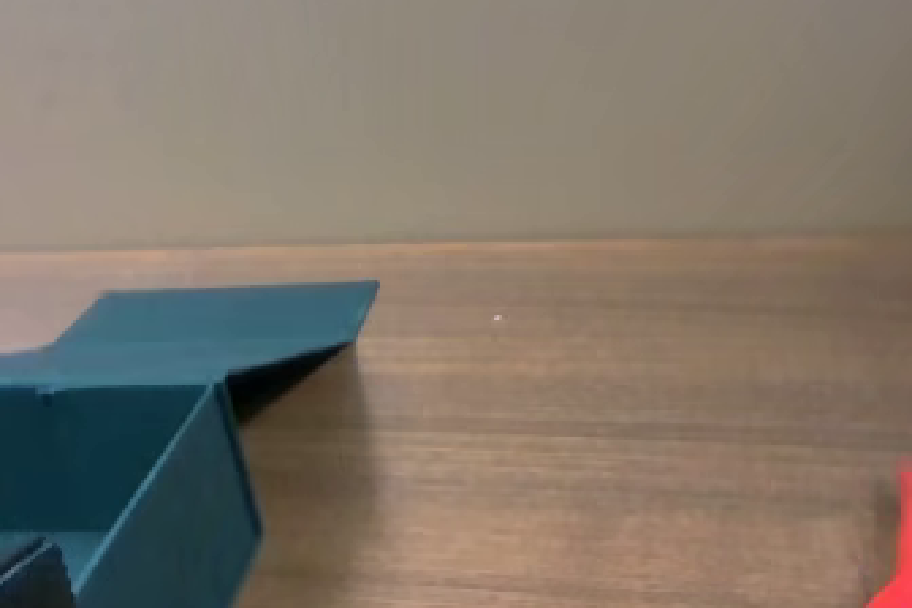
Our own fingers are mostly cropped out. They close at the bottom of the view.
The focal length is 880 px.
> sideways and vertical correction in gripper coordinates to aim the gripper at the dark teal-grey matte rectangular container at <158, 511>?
Go 11.6 cm left and 12.6 cm down.
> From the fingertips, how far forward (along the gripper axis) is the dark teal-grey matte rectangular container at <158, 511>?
16.0 cm along the approach axis.
